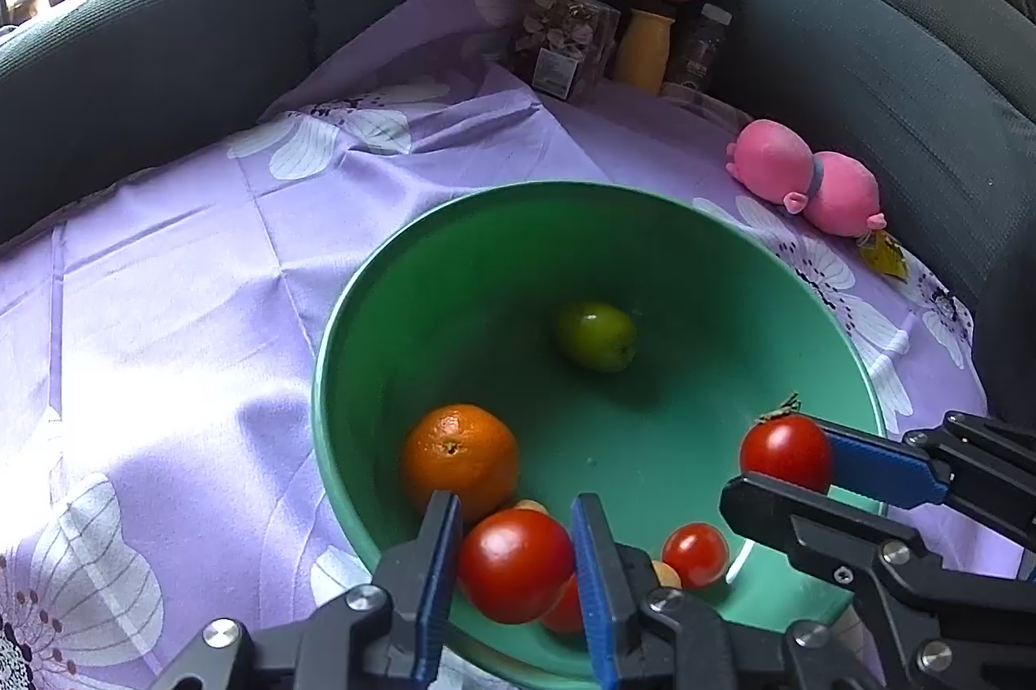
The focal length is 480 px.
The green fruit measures 3.9 centimeters across.
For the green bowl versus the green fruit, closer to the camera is the green bowl.
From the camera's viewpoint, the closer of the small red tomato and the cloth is the small red tomato.
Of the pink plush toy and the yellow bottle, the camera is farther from the yellow bottle.
